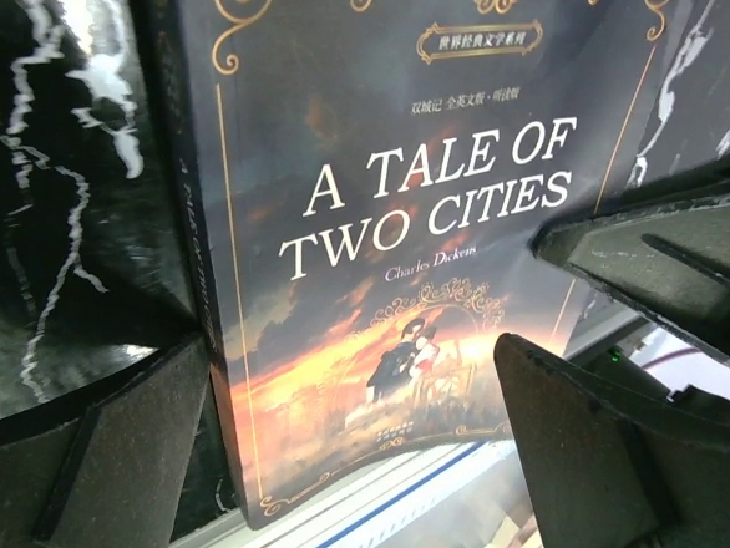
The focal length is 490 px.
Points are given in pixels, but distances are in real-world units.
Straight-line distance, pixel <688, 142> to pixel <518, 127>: 22.6 cm.
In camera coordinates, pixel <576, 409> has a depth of 10.0 cm.
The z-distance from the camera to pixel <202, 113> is 9.1 cm.
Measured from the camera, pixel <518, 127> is 14.4 cm away.
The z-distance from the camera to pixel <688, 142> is 30.1 cm.
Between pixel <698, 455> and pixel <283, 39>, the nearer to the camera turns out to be pixel <698, 455>.
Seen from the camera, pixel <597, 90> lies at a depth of 15.3 cm.
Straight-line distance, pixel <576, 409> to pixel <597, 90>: 10.5 cm.
